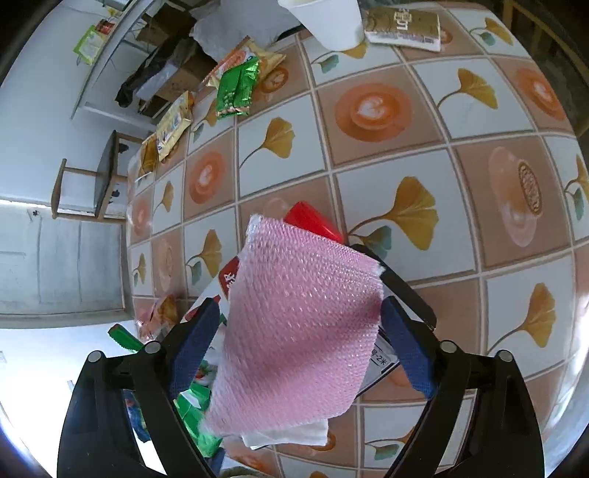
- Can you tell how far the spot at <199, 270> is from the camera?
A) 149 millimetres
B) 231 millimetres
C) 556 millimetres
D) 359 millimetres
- B
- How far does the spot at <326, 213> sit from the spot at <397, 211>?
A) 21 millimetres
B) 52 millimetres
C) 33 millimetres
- B
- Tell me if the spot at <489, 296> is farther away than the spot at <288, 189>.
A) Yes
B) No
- B
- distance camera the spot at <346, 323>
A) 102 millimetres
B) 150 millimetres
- A
